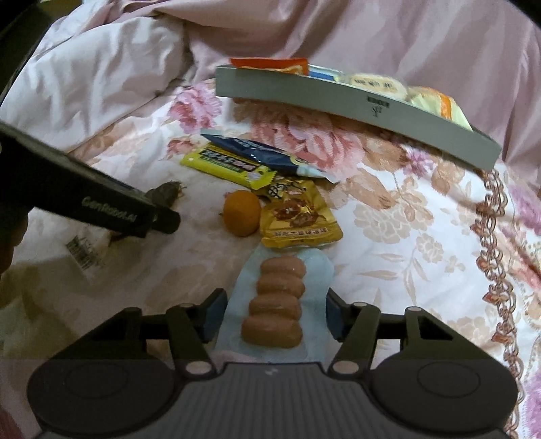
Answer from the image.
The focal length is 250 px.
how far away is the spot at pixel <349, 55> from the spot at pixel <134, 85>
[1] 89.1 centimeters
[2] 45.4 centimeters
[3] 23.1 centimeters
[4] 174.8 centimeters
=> 2
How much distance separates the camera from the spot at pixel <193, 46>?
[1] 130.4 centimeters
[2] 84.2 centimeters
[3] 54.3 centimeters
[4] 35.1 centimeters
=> 4
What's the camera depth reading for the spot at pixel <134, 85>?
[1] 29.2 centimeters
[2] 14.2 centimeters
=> 1
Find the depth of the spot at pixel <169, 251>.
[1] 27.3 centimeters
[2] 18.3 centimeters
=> 2
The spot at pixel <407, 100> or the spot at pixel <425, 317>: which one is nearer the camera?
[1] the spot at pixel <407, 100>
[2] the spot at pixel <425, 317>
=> 2
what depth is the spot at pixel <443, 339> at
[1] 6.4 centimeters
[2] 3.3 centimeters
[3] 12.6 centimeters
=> 1
